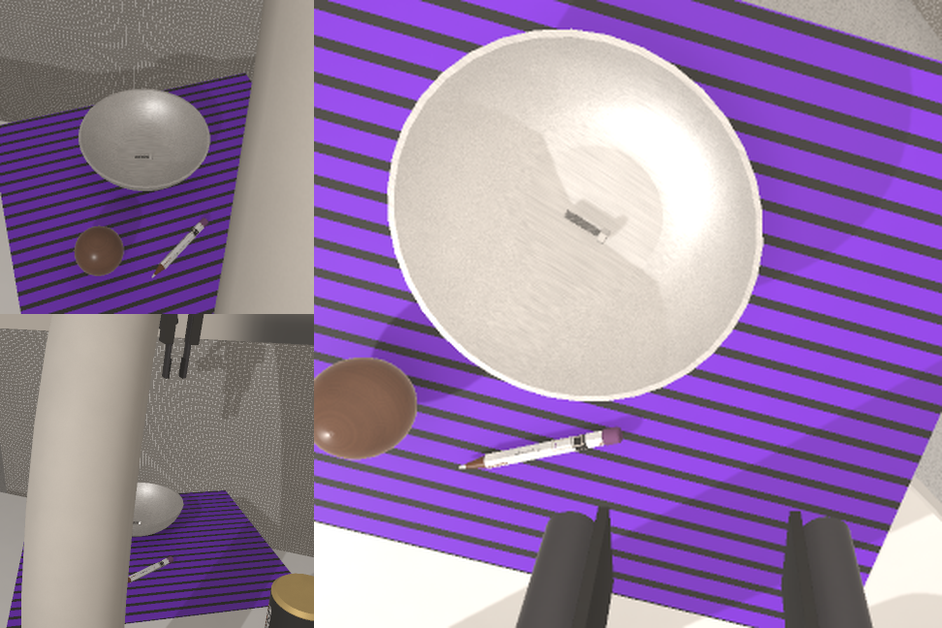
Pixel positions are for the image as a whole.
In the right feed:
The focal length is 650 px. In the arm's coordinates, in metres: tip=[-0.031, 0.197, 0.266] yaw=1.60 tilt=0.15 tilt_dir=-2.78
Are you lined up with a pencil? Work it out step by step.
Pencil: at (548, 449)
Spot straight below the gripper: (732, 213)
Offset right in the picture ≈ -0.104 m
Offset up in the picture ≈ -0.152 m
Picture right, in the arm's axes = (cos(yaw), sin(yaw)) = (cos(1.60), sin(1.60)) = (-0.029, 1.000)
Picture up, in the arm's axes = (-sin(yaw), cos(yaw)) = (-1.000, -0.029)
Move = offset right * picture right + offset up * picture up = -0.104 * (-0.029, 1.000) + (-0.152) * (-1.000, -0.029) = (0.155, -0.100) m
Goal = tip + move = (-0.031, 0.197) + (0.155, -0.100) = (0.124, 0.097) m
Distance to move = sqrt(0.155^2 + (-0.100)^2) = 0.184 m
Lined up (within 0.02 m)? 0.184 >= 0.02, so no
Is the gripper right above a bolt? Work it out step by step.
Bolt: at (588, 227)
Spot straight below the gripper: (732, 213)
Offset right in the picture ≈ -0.076 m
Offset up in the picture ≈ -0.015 m
Picture right, in the arm's axes = (cos(yaw), sin(yaw)) = (cos(1.60), sin(1.60)) = (-0.029, 1.000)
Picture up, in the arm's axes = (-sin(yaw), cos(yaw)) = (-1.000, -0.029)
Move = offset right * picture right + offset up * picture up = -0.076 * (-0.029, 1.000) + (-0.015) * (-1.000, -0.029) = (0.017, -0.076) m
Goal = tip + move = (-0.031, 0.197) + (0.017, -0.076) = (-0.014, 0.121) m
Distance to move = sqrt(0.017^2 + (-0.076)^2) = 0.078 m
Lined up (within 0.02 m)? 0.078 >= 0.02, so no
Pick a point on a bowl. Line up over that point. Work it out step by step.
Bowl: at (597, 164)
Spot straight below the gripper: (732, 213)
Offset right in the picture ≈ -0.072 m
Offset up in the picture ≈ 0.018 m
Picture right, in the arm's axes = (cos(yaw), sin(yaw)) = (cos(1.60), sin(1.60)) = (-0.029, 1.000)
Picture up, in the arm's axes = (-sin(yaw), cos(yaw)) = (-1.000, -0.029)
Move = offset right * picture right + offset up * picture up = -0.072 * (-0.029, 1.000) + 0.018 * (-1.000, -0.029) = (-0.016, -0.073) m
Goal = tip + move = (-0.031, 0.197) + (-0.016, -0.073) = (-0.047, 0.124) m
Distance to move = sqrt((-0.016)^2 + (-0.073)^2) = 0.075 m
Lined up already (within 0.02 m)? 0.075 >= 0.02, so no
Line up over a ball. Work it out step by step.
Ball: at (360, 409)
Spot straight below the gripper: (732, 213)
Offset right in the picture ≈ -0.190 m
Offset up in the picture ≈ -0.107 m
Picture right, in the arm's axes = (cos(yaw), sin(yaw)) = (cos(1.60), sin(1.60)) = (-0.029, 1.000)
Picture up, in the arm's axes = (-sin(yaw), cos(yaw)) = (-1.000, -0.029)
Move = offset right * picture right + offset up * picture up = -0.190 * (-0.029, 1.000) + (-0.107) * (-1.000, -0.029) = (0.113, -0.187) m
Goal = tip + move = (-0.031, 0.197) + (0.113, -0.187) = (0.082, 0.010) m
Distance to move = sqrt(0.113^2 + (-0.187)^2) = 0.218 m
Lined up already (within 0.02 m)? 0.218 >= 0.02, so no
